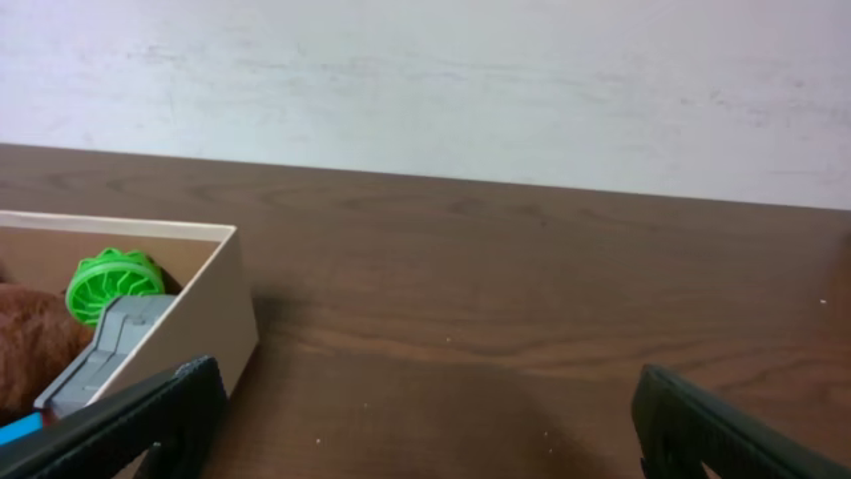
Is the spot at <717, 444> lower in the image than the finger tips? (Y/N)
Y.
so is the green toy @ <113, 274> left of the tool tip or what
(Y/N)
Y
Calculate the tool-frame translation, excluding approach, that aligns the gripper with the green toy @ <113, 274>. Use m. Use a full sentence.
The in-plane displacement from the gripper axis to the green toy @ <113, 274> amounts to 0.190 metres left and 0.058 metres down.
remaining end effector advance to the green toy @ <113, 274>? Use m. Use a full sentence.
The green toy @ <113, 274> lies ahead of the gripper tips, along the gripper axis, by 0.156 metres.
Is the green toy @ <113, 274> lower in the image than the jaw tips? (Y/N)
N.
